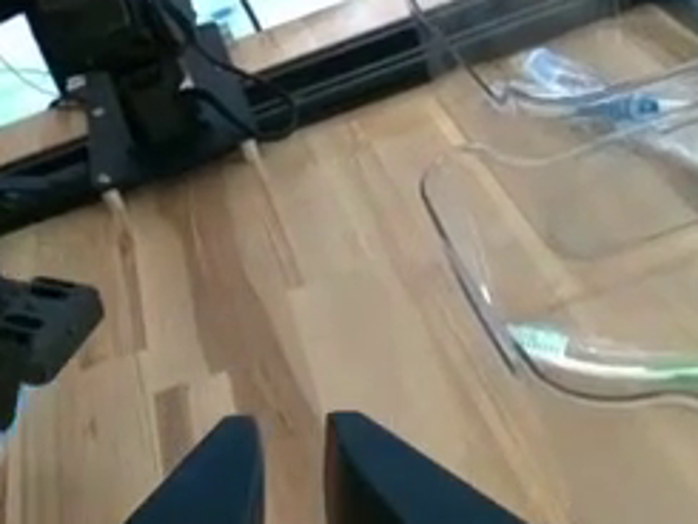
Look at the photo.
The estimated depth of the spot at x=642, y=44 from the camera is 66 cm.
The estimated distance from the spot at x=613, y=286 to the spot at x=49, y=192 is 40 cm.
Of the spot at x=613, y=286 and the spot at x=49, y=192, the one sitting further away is the spot at x=49, y=192.
